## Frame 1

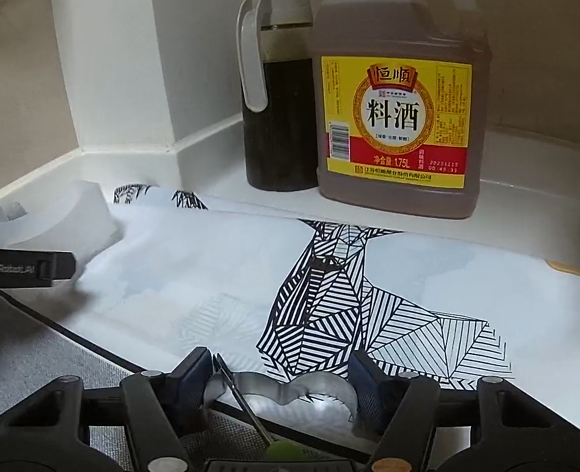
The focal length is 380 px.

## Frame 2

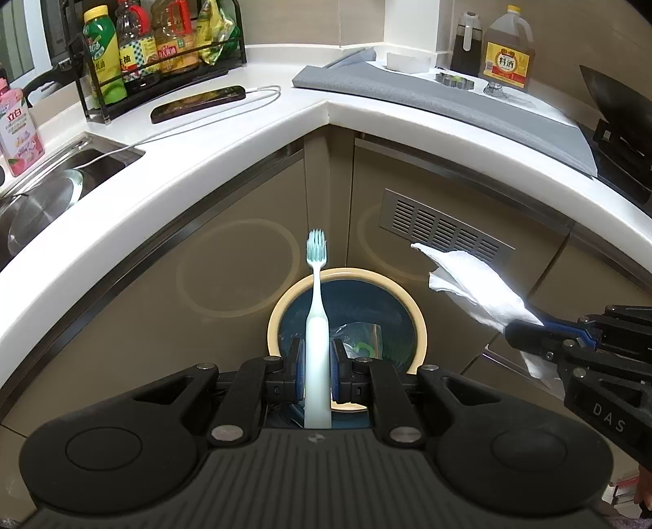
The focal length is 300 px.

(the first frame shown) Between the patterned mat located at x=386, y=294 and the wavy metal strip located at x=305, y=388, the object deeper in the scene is the patterned mat.
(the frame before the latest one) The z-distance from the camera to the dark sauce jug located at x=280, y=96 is 11.8 inches.
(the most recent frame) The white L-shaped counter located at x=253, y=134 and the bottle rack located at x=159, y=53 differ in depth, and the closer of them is the white L-shaped counter.
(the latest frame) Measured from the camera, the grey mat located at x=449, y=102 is 14.5 inches away.
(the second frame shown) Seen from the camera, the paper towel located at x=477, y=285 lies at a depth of 6.7 inches.
